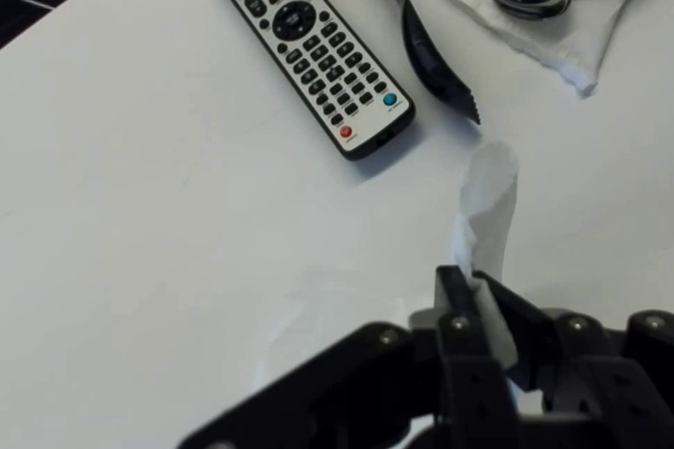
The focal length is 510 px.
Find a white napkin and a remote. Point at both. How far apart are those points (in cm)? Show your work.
White napkin: at (564, 41), depth ≈ 29.5 cm
Remote: at (359, 104), depth ≈ 30.6 cm
Offset in the image plane ≈ 12.3 cm
Depth offset = 30.6 - 29.5 = 1.1 cm
Total distance = sqrt(offset in the image plane^2 + depth offset^2) = sqrt(12.3^2 + 1.1^2) = 12.3 cm
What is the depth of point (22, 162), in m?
0.40
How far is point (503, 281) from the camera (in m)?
0.27
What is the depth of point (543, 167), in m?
0.28
